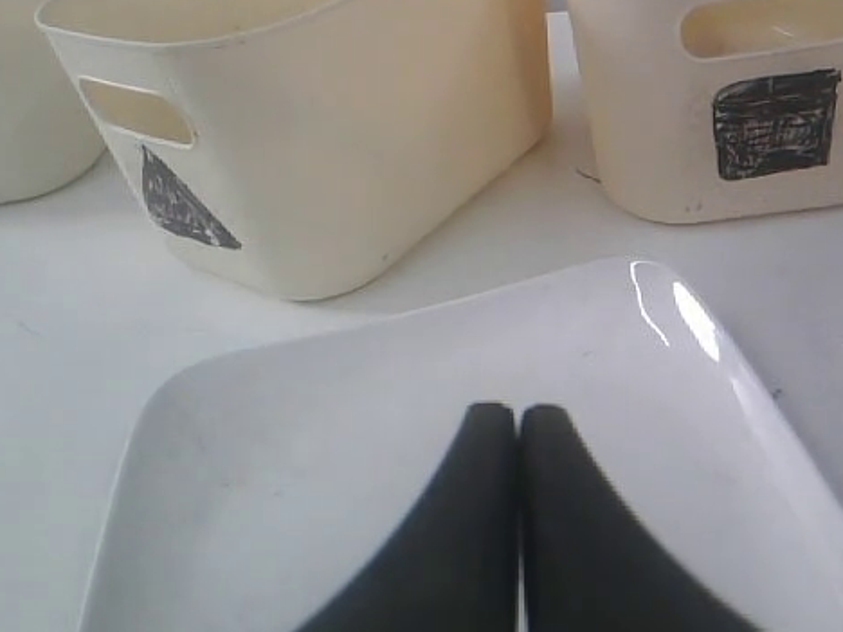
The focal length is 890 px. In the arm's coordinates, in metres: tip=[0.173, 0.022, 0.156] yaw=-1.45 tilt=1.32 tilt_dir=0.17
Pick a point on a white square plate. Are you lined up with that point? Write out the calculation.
White square plate: pixel (296, 447)
Spot straight below the gripper: below the image
Gap right in the image ~ -0.118 m
Gap up in the image ~ 0.172 m
Image right, in the arm's axes = (cos(yaw), sin(yaw)) = (cos(-1.45), sin(-1.45)) = (0.121, -0.993)
Image up, in the arm's axes = (-sin(yaw), cos(yaw)) = (0.993, 0.121)
Move = gap right * image right + gap up * image up = -0.118 * (0.121, -0.993) + 0.172 * (0.993, 0.121) = (0.157, 0.138) m
New position = tip + move = (0.173, 0.022) + (0.157, 0.138) = (0.330, 0.160) m
Length of the move = sqrt(0.157**2 + 0.138**2) = 0.209 m
Lined up (within 0.02 m)? 0.209 >= 0.02, so no
